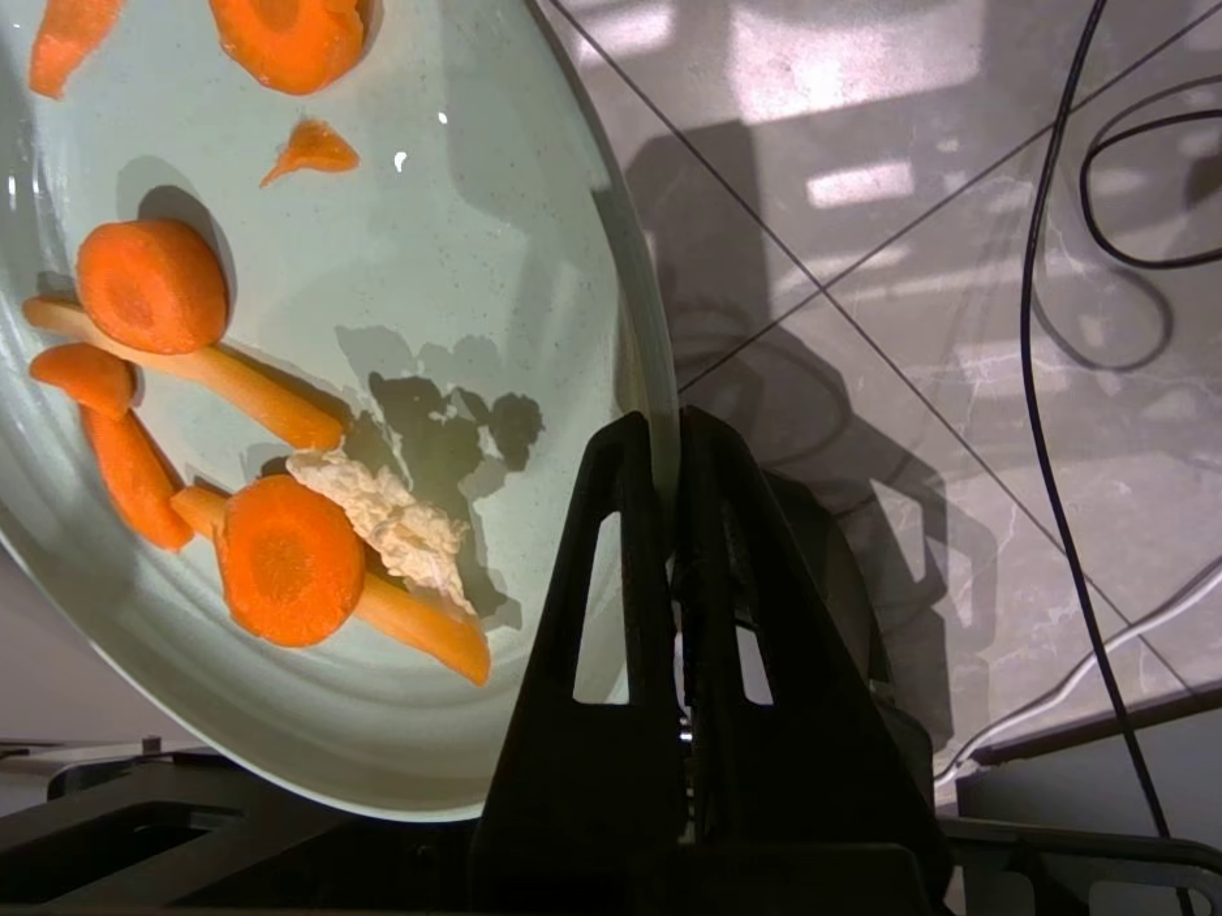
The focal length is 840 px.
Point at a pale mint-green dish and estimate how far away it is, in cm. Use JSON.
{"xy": [439, 271], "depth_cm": 14.0}
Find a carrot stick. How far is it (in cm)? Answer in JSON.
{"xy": [207, 366], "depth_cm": 16.7}
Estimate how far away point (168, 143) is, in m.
0.15
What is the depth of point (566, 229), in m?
0.12
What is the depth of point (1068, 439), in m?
0.60
